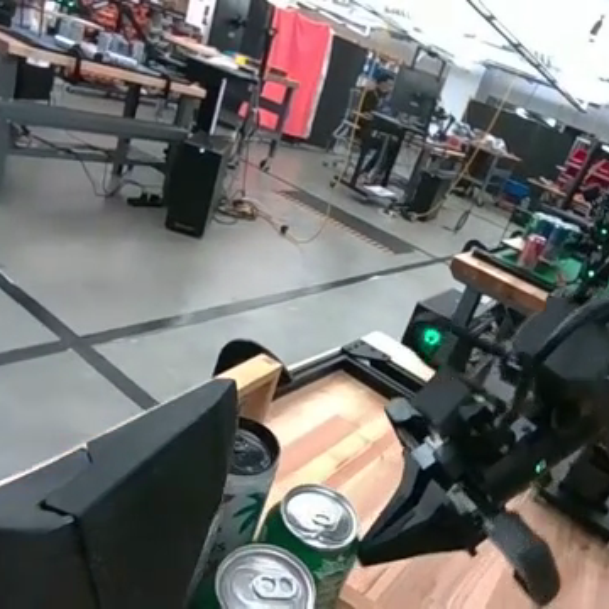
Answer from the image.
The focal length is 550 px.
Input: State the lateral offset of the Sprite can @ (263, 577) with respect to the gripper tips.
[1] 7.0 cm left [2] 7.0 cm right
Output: [1]
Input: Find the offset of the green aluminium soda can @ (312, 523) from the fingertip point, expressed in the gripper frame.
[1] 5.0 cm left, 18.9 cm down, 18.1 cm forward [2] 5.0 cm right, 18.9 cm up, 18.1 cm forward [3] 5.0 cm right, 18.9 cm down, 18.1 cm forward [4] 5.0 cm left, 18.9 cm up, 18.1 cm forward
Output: [1]
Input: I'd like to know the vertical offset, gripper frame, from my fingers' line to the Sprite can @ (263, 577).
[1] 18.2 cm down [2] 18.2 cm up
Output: [1]
